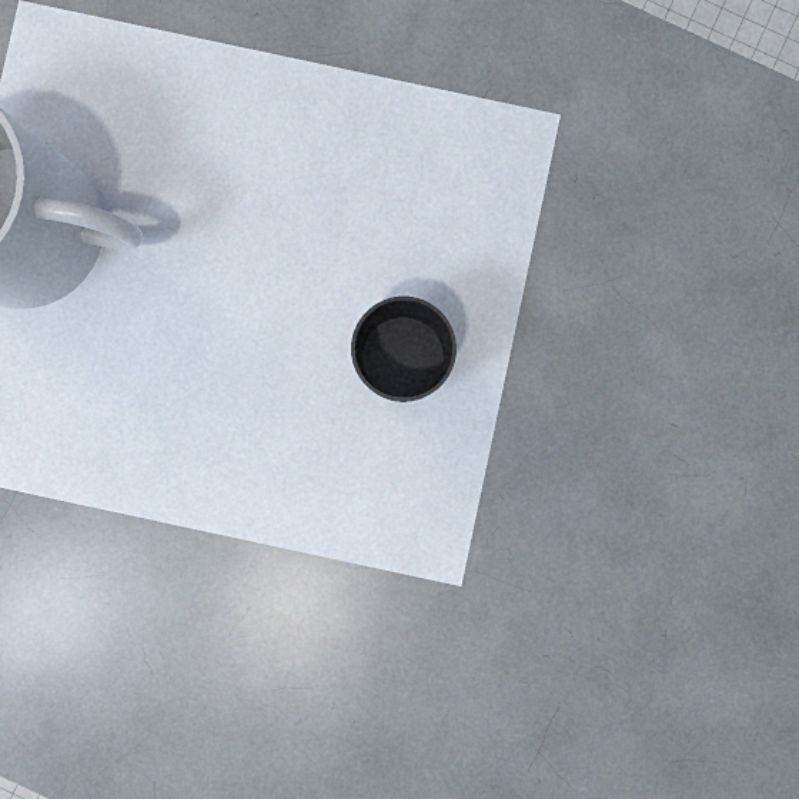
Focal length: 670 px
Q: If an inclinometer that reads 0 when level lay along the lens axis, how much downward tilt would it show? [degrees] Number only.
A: 89
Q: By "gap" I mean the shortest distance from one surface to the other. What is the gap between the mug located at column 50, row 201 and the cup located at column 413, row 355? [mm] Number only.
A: 113
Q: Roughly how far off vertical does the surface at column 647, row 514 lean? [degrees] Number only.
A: 90
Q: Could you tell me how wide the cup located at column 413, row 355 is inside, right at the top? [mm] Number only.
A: 44
